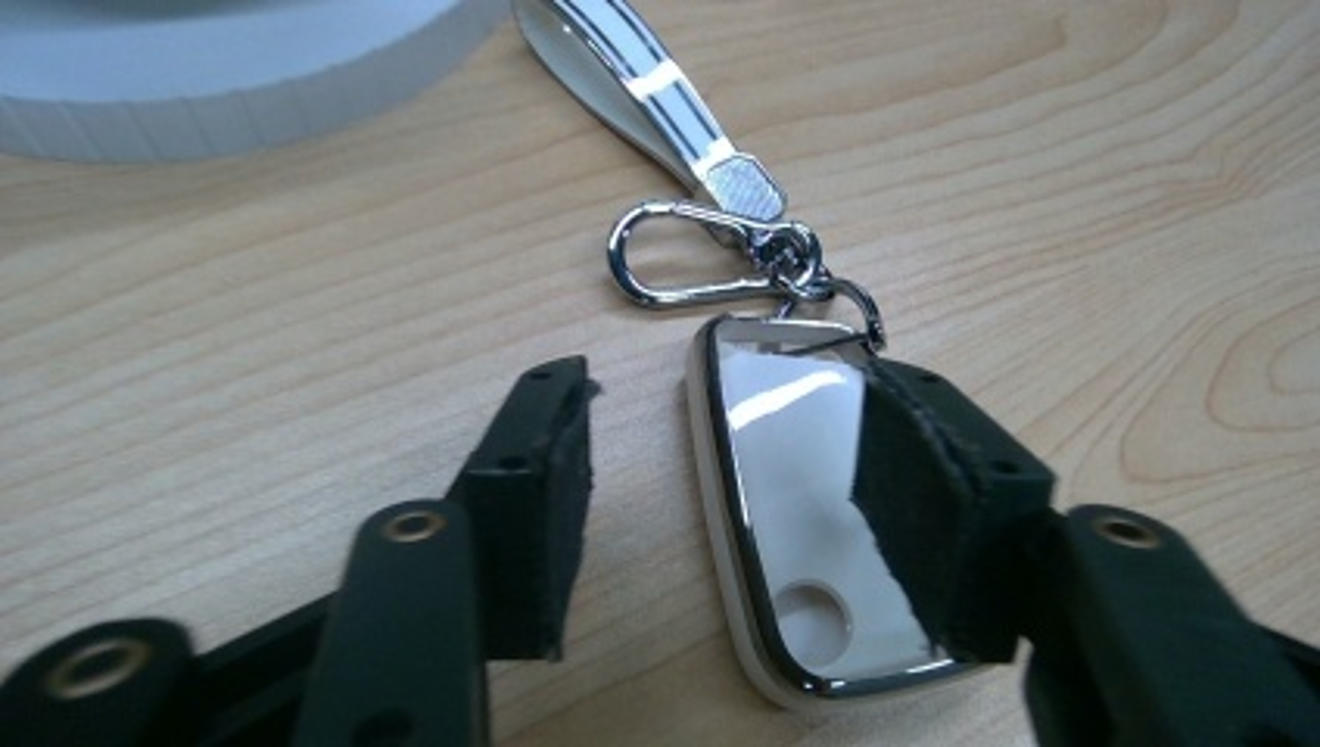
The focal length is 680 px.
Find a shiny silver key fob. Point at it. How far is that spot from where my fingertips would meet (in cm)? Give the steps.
Where the fingertips would meet: pixel (717, 418), depth ≈ 11.4 cm
Shiny silver key fob: pixel (832, 645), depth ≈ 10.0 cm
Ahead = object depth - fingertip depth = 10.0 - 11.4 = -1.4 cm
Right of the fingertips ≈ 1.6 cm
Down from the fingertips ≈ 3.3 cm
Distance = sqrt(ahead^2 + right^2 + down^2) = sqrt((-1.4)^2 + 1.6^2 + 3.3^2) = 3.9 cm
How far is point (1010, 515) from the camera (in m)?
0.070
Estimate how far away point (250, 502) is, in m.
0.113
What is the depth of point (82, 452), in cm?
11.3
